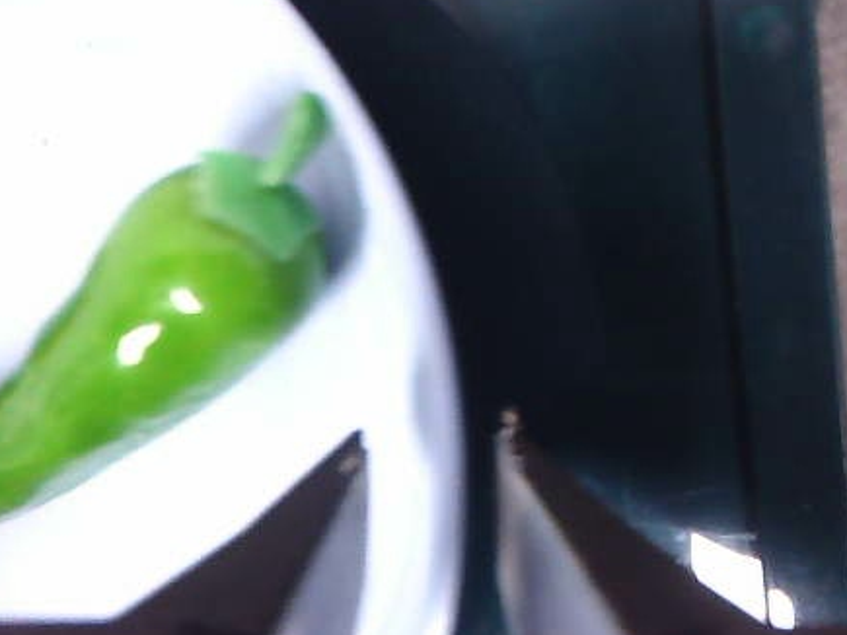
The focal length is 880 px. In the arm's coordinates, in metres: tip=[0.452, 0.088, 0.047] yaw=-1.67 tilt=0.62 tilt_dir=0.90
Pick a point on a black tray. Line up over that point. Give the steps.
Black tray: pixel (563, 8)
Where the gripper would land: (441, 494)
Offset right in the picture ≈ 0.010 m
Offset up in the picture ≈ 0.070 m
Picture right, in the arm's axes = (cos(yaw), sin(yaw)) = (cos(-1.67), sin(-1.67)) = (-0.099, -0.995)
Picture up, in the arm's axes = (-sin(yaw), cos(yaw)) = (0.995, -0.099)
Move = offset right × picture right + offset up × picture up = 0.010 × (-0.099, -0.995) + 0.070 × (0.995, -0.099) = (0.069, -0.017) m
New position = tip + move = (0.452, 0.088) + (0.069, -0.017) = (0.521, 0.071) m
Length of the move = √(0.069² + (-0.017)²) = 0.071 m
Lined up to begin with (within 0.02 m)? 0.071 ≥ 0.02, so no
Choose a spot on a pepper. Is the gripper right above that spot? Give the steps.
Pepper: pixel (209, 267)
Where the gripper would land: (441, 494)
Offset right in the picture ≈ -0.030 m
Offset up in the picture ≈ 0.031 m
Picture right, in the arm's axes = (cos(yaw), sin(yaw)) = (cos(-1.67), sin(-1.67)) = (-0.099, -0.995)
Picture up, in the arm's axes = (-sin(yaw), cos(yaw)) = (0.995, -0.099)
Move = offset right × picture right + offset up × picture up = -0.030 × (-0.099, -0.995) + 0.031 × (0.995, -0.099) = (0.034, 0.027) m
New position = tip + move = (0.452, 0.088) + (0.034, 0.027) = (0.486, 0.115) m
Length of the move = √(0.034² + 0.027²) = 0.043 m
Lined up (within 0.02 m)? 0.043 ≥ 0.02, so no
